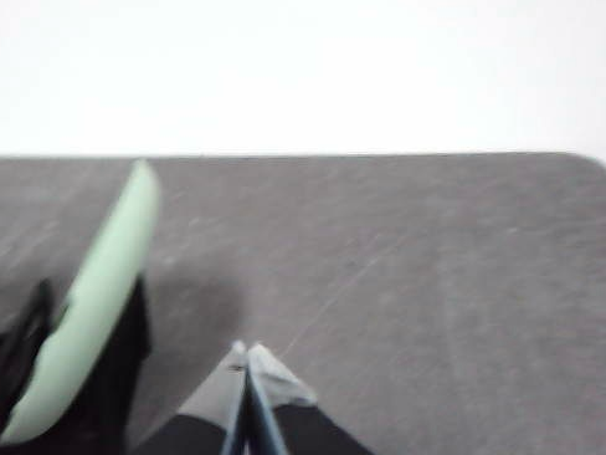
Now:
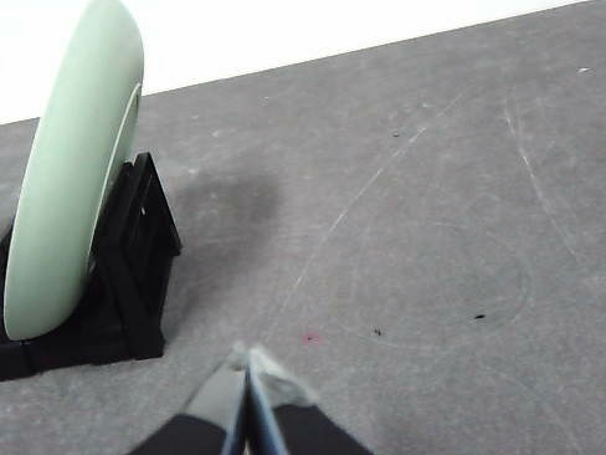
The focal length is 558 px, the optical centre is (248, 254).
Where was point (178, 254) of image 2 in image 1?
[148, 355]
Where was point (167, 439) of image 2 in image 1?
on the gripper
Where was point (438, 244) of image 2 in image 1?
[369, 391]
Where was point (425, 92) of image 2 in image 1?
[380, 221]
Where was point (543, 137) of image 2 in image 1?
[467, 297]
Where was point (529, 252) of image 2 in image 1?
[437, 416]
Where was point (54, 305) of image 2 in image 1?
[47, 424]
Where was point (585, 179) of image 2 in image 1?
[492, 350]
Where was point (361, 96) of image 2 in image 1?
[326, 211]
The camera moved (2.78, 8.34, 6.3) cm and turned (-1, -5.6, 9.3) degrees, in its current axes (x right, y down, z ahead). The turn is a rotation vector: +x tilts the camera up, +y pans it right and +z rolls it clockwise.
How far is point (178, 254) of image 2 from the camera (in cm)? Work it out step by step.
Same point in image 1: (148, 355)
Lens distortion: small
Without the rotation = (148, 355) rotated by (1, 5.6, -9.3) degrees = (220, 354)
Parallax in y = 354 − 254 = 100 px
Pixels from centre = 354 − 254 = 100 px
Depth = (focal length × move down − pixels from centre × move ahead) / parallax = (558 × 8.34 − 100 × 6.3) / 100 = (4653.72 − 630) / 100 = 4023.72 / 100 = 40.2 cm
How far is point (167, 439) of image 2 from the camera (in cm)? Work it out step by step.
Same point in image 1: it moves with the camera, so can't triangulate
Depth by eye ≈ 8.7 cm
